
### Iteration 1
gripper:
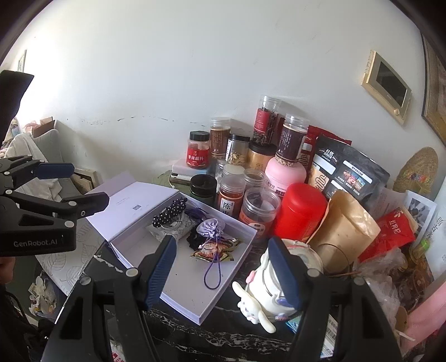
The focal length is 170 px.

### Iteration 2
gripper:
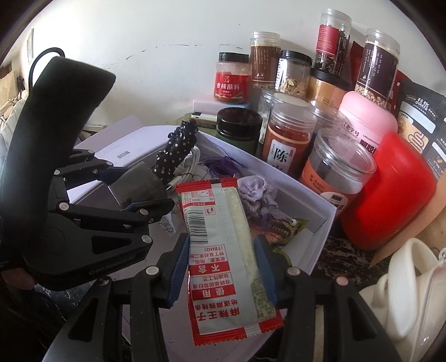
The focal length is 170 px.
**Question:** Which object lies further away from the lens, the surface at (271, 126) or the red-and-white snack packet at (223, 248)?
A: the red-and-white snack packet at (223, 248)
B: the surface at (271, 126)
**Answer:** B

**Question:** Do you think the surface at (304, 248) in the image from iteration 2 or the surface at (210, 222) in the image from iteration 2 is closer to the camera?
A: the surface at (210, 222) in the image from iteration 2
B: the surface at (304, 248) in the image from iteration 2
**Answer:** A

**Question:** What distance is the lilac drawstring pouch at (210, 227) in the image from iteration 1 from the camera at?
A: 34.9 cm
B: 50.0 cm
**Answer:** A

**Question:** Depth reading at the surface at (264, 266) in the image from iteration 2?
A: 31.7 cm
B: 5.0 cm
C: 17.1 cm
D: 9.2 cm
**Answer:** D

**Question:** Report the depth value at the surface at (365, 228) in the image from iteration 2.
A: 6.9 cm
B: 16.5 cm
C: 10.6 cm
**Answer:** B

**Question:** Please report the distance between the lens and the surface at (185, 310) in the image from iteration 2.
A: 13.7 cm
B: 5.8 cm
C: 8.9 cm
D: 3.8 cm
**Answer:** A

